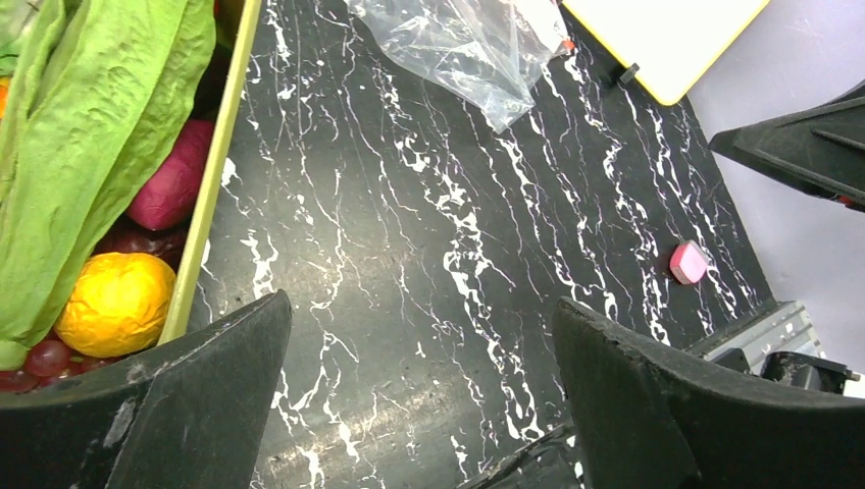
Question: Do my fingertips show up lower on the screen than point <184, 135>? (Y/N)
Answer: Y.

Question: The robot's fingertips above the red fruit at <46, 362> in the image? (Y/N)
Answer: Y.

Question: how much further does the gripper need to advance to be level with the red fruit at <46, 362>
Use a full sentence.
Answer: The forward offset of the red fruit at <46, 362> from the gripper's fingertips along the gripper's pointing direction is 0.015 m.

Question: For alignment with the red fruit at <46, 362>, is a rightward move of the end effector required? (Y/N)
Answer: N

